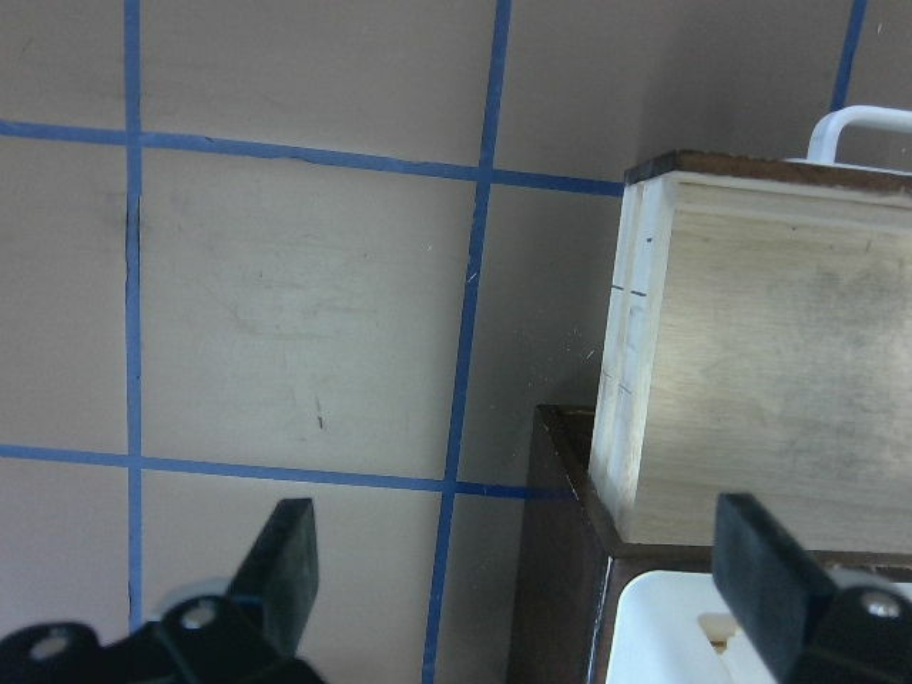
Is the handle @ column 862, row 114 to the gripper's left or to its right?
right
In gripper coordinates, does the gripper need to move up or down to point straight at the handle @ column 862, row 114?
up
